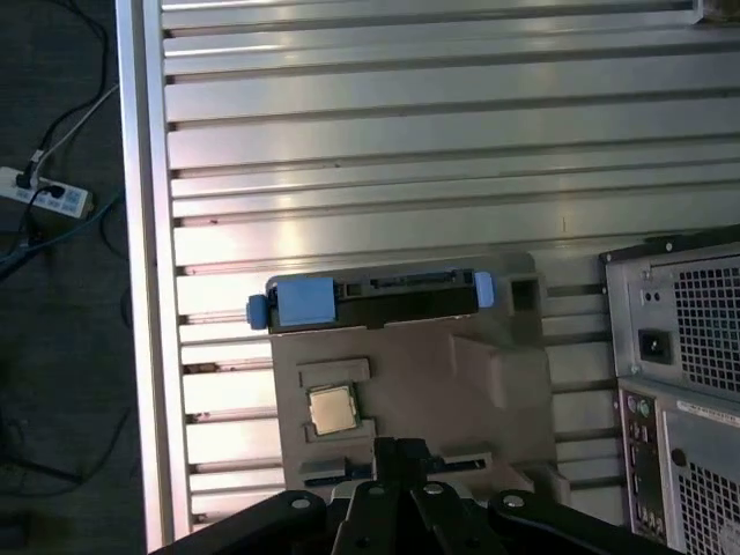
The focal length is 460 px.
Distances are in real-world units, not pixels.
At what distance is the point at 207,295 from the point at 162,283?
38 millimetres

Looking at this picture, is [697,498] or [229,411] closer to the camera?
[697,498]

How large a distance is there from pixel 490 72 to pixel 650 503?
361 mm

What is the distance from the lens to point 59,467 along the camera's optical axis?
117.5 centimetres

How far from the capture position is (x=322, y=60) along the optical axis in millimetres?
381

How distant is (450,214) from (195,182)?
8.32 inches

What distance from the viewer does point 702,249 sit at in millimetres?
268

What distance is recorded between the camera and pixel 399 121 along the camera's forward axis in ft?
1.25

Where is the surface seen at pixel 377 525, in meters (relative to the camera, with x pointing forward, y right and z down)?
(0.098, 0.002, 0.052)

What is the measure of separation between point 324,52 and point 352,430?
0.31 m

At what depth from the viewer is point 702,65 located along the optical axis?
389mm

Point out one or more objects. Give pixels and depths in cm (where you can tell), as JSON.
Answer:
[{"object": "disk", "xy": [382, 298], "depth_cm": 21.9}, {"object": "small square silver processor chip", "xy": [332, 407], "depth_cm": 34.9}, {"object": "grey moulded holder", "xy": [463, 383]}, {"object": "bench", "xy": [405, 116], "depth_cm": 38.1}]

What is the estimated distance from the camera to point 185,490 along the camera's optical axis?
36.5 cm

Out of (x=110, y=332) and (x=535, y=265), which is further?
(x=110, y=332)

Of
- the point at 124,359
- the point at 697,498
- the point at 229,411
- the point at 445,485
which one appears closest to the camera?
the point at 445,485

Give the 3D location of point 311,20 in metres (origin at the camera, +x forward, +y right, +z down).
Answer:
(0.383, -0.048, -0.222)

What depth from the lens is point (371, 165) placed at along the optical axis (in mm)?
379

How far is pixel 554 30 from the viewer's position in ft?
1.27
